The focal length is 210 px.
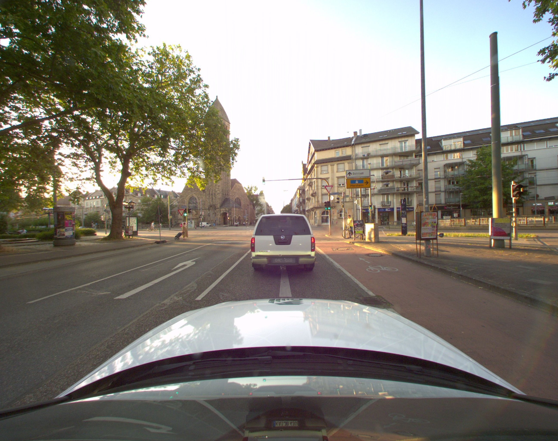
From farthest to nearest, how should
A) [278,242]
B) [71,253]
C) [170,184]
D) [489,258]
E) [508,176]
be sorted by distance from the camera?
[508,176]
[170,184]
[71,253]
[489,258]
[278,242]

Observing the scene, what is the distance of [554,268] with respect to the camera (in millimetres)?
5288

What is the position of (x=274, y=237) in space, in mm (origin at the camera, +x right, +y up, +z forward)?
(-236, -482, 5631)

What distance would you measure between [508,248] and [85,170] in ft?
121

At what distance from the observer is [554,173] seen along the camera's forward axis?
1491 inches

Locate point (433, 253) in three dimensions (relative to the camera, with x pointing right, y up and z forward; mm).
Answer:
(5412, -1229, 7512)

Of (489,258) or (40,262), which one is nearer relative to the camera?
(489,258)

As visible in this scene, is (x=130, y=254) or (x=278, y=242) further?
(x=130, y=254)

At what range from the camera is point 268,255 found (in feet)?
18.5

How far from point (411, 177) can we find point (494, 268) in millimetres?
44431

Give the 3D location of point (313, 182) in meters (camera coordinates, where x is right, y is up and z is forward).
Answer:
(8.29, 9.91, 56.45)

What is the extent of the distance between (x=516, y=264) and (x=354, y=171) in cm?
877

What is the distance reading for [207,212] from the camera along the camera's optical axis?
3135 inches

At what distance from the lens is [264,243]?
5.61 meters

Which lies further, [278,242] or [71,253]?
[71,253]

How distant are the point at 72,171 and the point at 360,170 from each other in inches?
1133

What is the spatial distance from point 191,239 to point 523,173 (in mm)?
53243

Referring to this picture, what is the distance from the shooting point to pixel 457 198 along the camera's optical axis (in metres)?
42.5

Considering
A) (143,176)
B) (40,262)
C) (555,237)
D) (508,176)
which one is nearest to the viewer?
(40,262)

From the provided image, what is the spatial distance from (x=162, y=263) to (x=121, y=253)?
5.78 metres

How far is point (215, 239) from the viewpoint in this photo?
58.7ft

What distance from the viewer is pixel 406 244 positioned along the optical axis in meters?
9.81

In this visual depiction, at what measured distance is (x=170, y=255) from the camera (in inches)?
408
